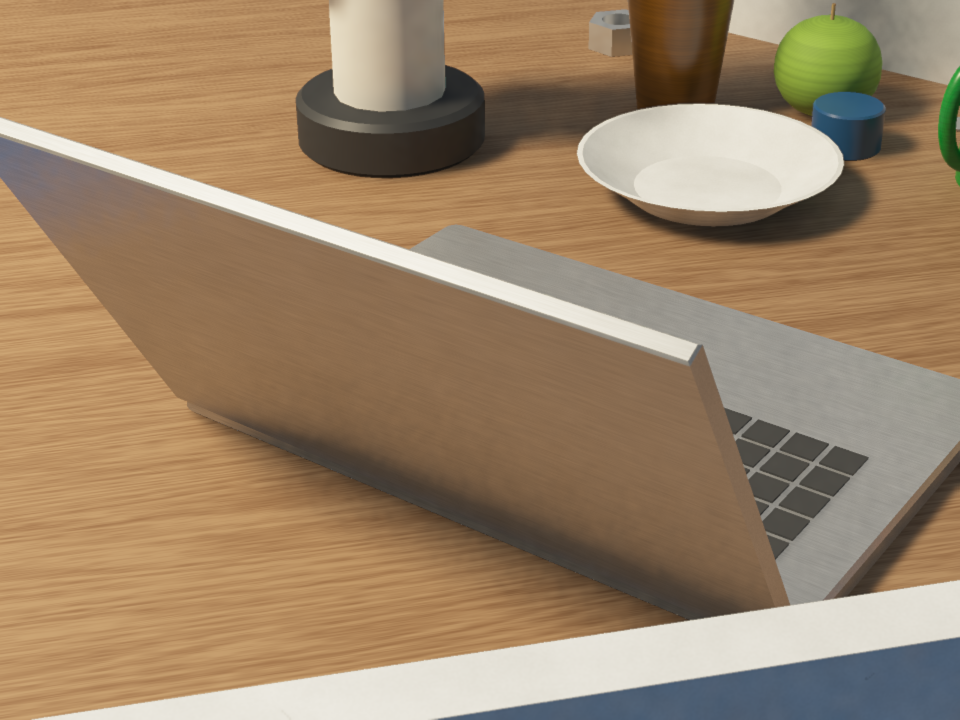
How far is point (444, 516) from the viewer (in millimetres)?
726

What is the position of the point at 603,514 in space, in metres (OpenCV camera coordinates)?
(0.045, 0.057, 0.625)

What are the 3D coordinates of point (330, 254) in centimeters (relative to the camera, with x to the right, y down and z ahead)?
(-4.9, -3.5, 56.0)

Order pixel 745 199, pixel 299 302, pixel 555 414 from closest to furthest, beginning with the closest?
pixel 555 414
pixel 299 302
pixel 745 199

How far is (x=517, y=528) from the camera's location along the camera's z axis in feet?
2.271

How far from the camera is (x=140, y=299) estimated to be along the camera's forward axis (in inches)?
27.90

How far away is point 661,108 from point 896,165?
148mm

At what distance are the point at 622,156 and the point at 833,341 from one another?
0.244 metres

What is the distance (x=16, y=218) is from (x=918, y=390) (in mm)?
522

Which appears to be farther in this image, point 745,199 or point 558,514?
point 745,199

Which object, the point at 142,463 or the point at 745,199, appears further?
the point at 745,199

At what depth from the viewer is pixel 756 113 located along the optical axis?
1052mm

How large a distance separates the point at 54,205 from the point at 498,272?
29.1cm

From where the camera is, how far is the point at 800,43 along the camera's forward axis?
1.074m

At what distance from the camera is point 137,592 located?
0.688 meters

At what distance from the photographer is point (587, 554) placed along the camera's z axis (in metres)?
0.672

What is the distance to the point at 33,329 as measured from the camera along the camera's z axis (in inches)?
34.46

